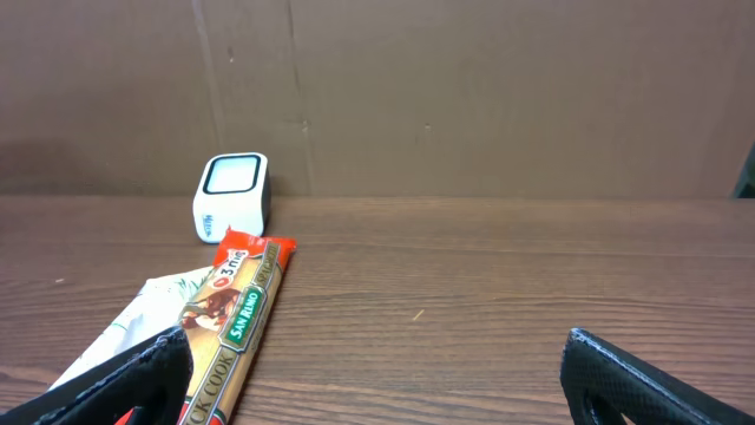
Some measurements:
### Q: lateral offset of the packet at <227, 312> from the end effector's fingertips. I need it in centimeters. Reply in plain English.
Lining my fingers up with the packet at <227, 312> takes a sideways move of 12.9 centimeters left.

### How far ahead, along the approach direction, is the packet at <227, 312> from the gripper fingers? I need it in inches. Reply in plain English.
The approach-axis offset between the TCP and the packet at <227, 312> is 7.6 inches.

